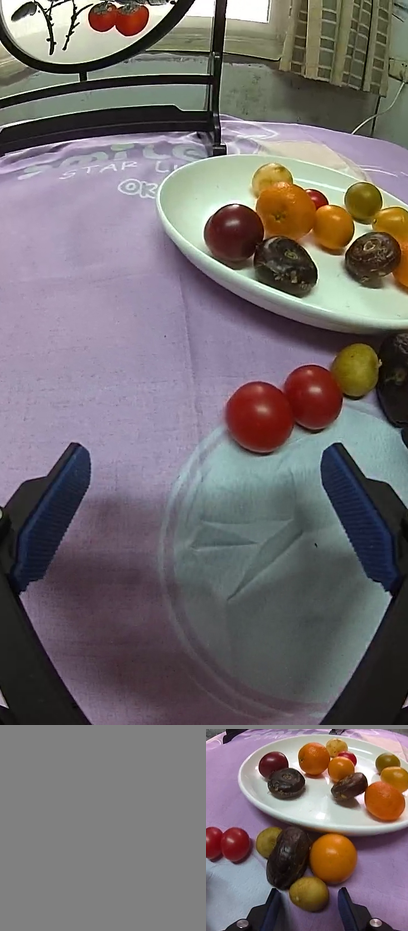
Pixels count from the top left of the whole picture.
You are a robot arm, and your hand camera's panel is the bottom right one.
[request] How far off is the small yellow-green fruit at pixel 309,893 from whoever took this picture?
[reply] It's about 10.4 cm away.
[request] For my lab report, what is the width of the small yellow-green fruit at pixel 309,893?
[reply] About 2.7 cm across.
